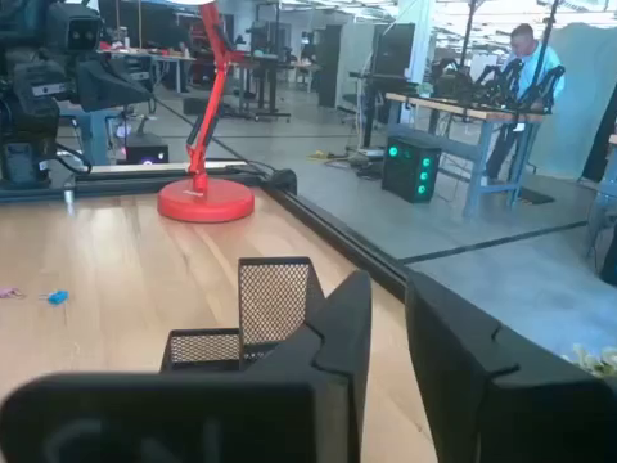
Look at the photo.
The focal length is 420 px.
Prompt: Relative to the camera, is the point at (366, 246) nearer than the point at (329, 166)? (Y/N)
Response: Y

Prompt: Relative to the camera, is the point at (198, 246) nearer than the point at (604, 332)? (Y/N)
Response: Y

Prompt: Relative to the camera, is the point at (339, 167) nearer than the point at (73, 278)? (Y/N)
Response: N

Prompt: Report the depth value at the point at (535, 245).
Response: It's roughly 9.7ft from the lens.

